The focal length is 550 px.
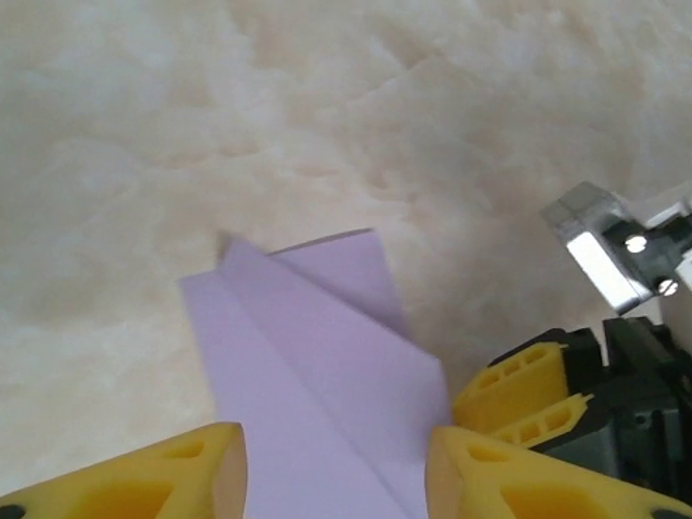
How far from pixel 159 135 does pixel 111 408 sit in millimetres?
111

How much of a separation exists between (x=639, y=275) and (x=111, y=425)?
190 mm

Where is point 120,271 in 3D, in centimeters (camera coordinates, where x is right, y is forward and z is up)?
(-8.7, 21.0, -0.5)

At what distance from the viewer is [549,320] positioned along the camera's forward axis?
0.32m

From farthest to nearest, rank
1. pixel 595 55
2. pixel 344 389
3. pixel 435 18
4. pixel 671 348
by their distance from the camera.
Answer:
pixel 595 55, pixel 435 18, pixel 344 389, pixel 671 348

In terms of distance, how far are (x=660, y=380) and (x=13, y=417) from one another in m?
0.22

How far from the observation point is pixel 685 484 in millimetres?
181

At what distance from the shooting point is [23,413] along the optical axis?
7.30 inches

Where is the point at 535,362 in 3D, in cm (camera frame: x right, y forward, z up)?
(8.2, 24.3, -4.5)

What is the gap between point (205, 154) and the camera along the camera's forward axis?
0.24 m

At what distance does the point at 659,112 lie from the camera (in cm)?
41.8

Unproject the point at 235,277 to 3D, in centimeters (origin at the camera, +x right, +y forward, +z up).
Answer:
(-4.7, 23.2, -0.7)

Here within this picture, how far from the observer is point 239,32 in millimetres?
258

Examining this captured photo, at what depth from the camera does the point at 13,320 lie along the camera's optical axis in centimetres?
19.0

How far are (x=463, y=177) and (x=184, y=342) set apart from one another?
17.6 centimetres

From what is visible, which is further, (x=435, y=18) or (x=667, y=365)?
(x=435, y=18)

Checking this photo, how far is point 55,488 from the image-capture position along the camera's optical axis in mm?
69

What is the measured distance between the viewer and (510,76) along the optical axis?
34.5 centimetres

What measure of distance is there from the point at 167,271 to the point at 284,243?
0.05 metres

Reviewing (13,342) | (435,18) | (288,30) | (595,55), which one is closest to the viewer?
(13,342)

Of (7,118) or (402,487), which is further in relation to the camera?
(402,487)

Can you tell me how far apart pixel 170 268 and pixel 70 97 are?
0.08 meters

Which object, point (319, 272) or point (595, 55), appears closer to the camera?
point (319, 272)
